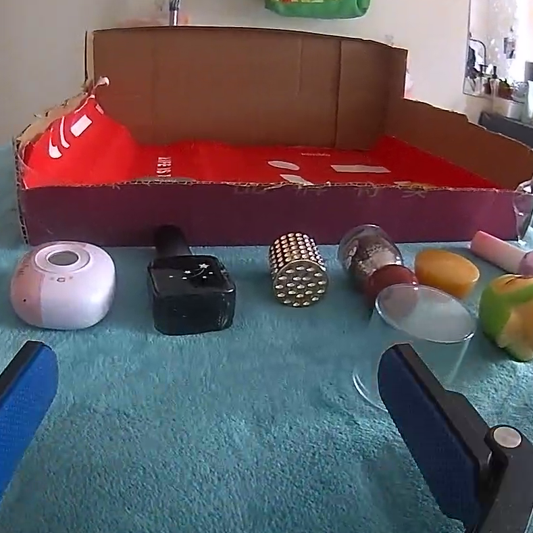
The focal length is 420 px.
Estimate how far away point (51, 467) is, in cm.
10.0
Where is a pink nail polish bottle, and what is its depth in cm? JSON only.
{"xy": [526, 260], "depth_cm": 20.0}
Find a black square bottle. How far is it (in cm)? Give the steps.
Location: (192, 294)
Edges: (148, 281), (230, 278)
Apparent size = √((230 - 148)² + (281 - 278)²) = 82 px
True size ≈ 3.4 cm
Distance from the camera = focal length · true size / apparent size = 420 · 3.4 / 82 = 17.4 cm
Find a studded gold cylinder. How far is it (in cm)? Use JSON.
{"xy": [298, 270], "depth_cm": 18.2}
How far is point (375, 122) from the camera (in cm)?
47.6
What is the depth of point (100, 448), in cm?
10.9
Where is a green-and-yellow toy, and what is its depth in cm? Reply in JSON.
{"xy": [525, 317], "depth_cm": 13.5}
